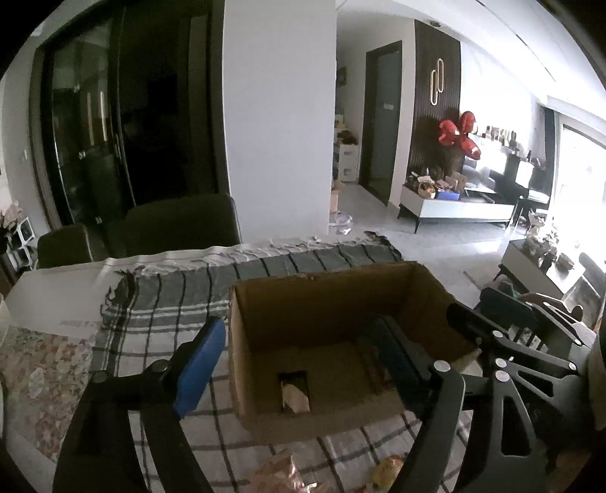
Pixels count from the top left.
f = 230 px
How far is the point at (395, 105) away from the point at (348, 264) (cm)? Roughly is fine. 261
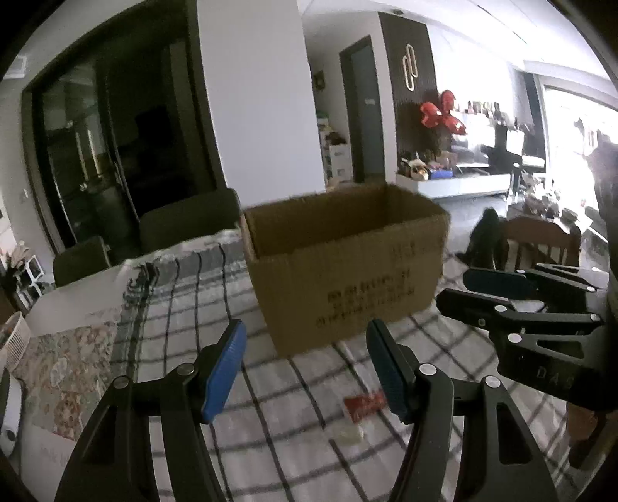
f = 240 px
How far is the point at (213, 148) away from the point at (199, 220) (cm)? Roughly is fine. 73
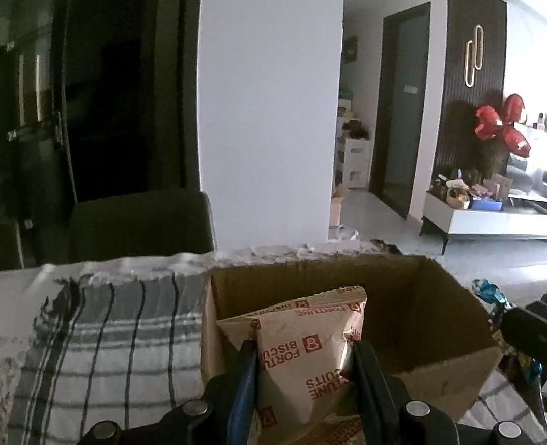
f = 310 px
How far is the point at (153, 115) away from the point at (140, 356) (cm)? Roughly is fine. 130
